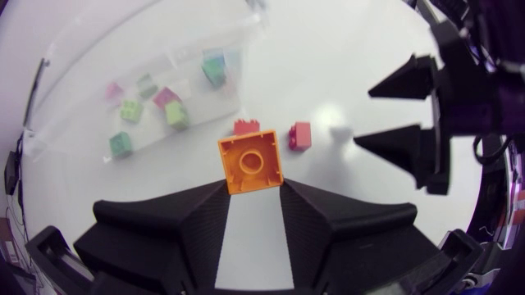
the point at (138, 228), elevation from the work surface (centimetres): 20.4
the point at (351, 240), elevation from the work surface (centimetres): 20.1
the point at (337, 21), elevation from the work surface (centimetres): 0.0
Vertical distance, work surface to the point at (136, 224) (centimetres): 20.5
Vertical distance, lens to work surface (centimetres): 24.6
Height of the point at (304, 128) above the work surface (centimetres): 3.1
